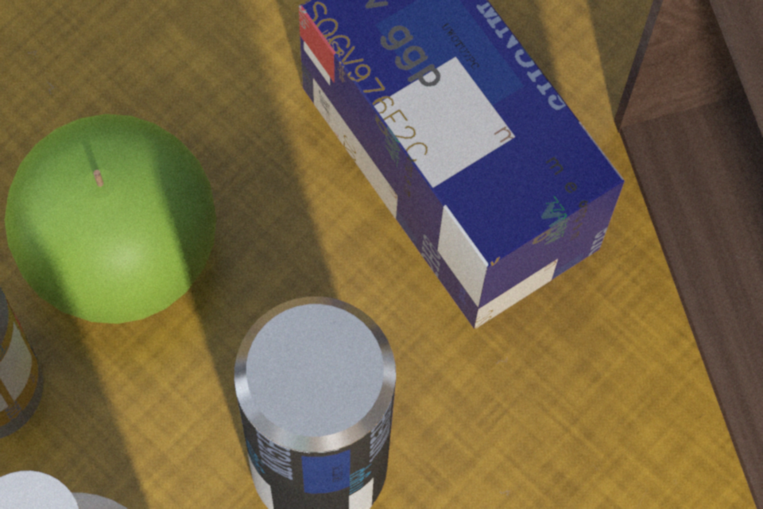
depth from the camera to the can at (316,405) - 632 millimetres
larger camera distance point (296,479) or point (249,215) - point (249,215)
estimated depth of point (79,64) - 818 millimetres
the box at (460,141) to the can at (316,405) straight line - 140 millimetres
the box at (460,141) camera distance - 726 millimetres
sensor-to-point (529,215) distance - 717 millimetres
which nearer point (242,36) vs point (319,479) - point (319,479)
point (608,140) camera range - 811 millimetres
